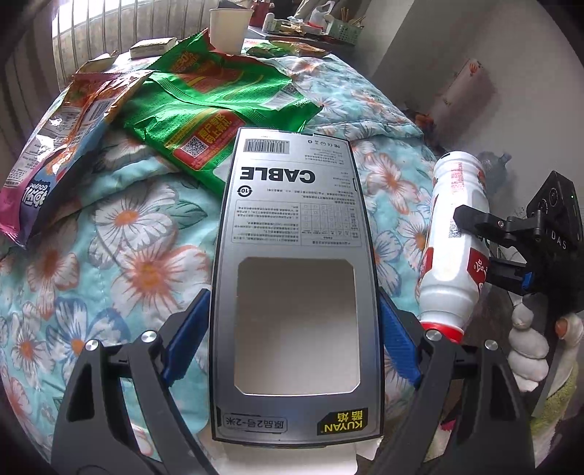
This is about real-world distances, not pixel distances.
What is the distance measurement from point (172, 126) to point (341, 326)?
7.14 inches

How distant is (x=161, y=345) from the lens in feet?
0.21

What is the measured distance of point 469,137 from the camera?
1105 millimetres

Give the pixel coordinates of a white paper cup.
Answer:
[229,26]

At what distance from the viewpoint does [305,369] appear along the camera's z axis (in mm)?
80

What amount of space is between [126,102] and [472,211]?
32.6cm

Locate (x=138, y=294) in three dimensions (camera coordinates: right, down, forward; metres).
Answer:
(-0.091, 0.036, 0.105)

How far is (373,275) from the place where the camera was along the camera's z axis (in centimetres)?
10.6

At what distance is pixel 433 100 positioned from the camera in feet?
3.65

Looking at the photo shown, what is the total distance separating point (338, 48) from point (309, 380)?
1308 millimetres

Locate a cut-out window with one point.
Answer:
(297, 326)

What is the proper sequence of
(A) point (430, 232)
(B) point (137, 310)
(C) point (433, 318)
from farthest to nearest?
(A) point (430, 232) → (C) point (433, 318) → (B) point (137, 310)

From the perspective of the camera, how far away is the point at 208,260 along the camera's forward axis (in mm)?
128

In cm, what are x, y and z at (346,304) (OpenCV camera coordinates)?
(2.4, 3.3, 9.7)

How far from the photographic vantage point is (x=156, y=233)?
0.12m

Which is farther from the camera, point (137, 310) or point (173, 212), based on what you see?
point (173, 212)

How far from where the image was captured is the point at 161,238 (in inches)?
4.88

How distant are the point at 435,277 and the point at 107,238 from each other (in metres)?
0.23
